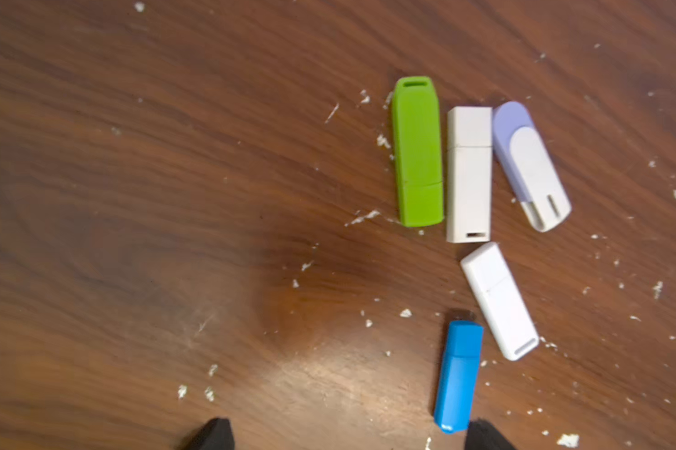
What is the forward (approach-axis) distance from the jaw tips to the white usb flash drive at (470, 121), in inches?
3.1 in ahead.
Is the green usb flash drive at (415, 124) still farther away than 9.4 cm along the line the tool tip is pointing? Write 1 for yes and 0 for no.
0
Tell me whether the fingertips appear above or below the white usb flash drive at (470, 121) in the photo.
The fingertips appear below the white usb flash drive at (470, 121) in the photo.
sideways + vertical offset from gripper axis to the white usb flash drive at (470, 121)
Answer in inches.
Move the gripper 2.1 in right and 2.9 in up.
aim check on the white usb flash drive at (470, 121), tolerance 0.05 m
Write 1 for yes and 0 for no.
0
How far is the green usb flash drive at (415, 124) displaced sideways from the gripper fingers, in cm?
My estimate is 2.7 cm right.
